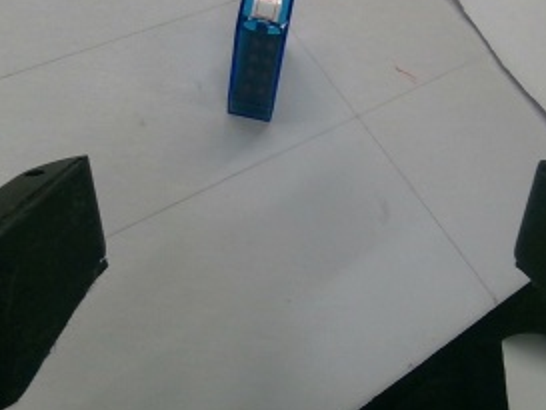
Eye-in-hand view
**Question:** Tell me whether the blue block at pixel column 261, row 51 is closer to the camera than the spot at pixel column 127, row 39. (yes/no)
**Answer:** Yes

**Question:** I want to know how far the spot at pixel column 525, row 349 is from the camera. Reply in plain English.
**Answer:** Measured from the camera, the spot at pixel column 525, row 349 is 8.1 inches away.

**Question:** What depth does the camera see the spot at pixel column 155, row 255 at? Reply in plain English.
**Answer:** The spot at pixel column 155, row 255 has a depth from the camera of 6.8 inches.

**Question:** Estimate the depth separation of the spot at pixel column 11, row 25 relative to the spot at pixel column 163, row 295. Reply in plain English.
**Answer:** Along the optical axis, the spot at pixel column 11, row 25 is offset behind the spot at pixel column 163, row 295 by 1.7 inches.

